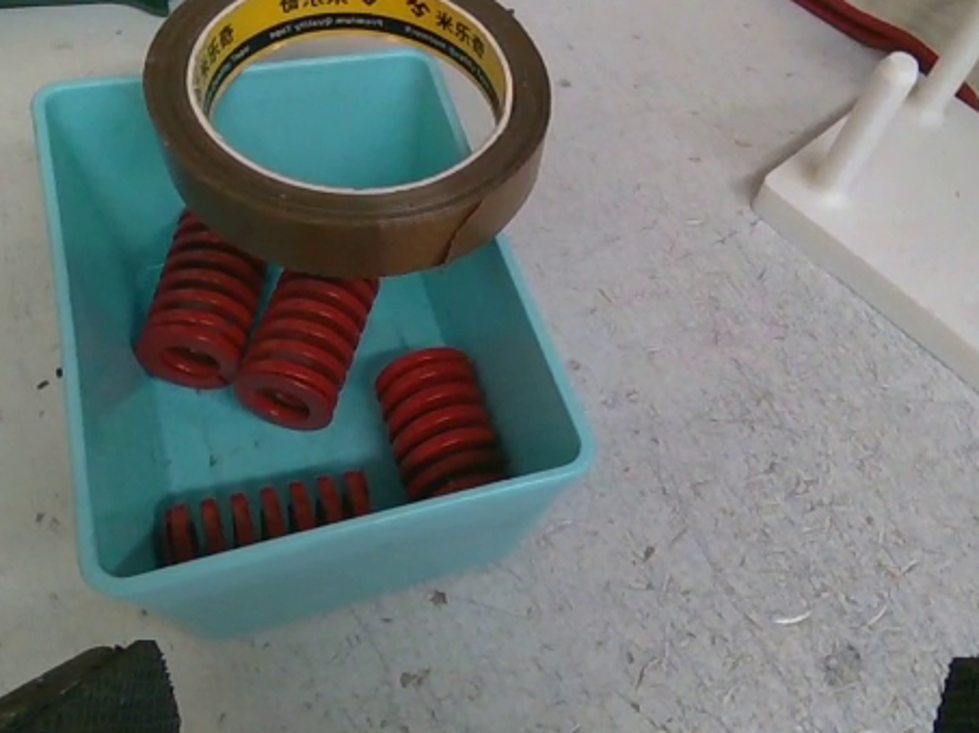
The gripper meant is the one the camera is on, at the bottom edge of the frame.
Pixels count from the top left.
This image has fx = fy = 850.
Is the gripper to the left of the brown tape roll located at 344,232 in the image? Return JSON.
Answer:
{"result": false}
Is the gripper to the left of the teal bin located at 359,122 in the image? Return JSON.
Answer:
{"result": false}
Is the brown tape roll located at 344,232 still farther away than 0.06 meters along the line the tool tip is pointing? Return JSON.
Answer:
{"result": true}
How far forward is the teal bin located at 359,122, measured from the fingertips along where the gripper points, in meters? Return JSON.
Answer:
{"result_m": 0.198}
